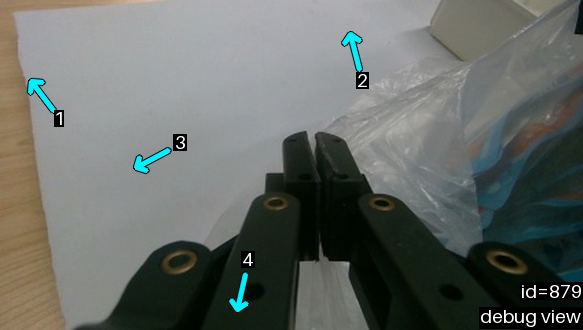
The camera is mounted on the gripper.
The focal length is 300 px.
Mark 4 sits 4.7 cm from the camera.
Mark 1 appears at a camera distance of 22.9 cm.
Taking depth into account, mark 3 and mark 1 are 11.8 cm apart.
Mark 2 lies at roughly 35.6 cm from the camera.
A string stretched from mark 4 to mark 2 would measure 36.6 cm.
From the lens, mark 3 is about 20.6 cm away.
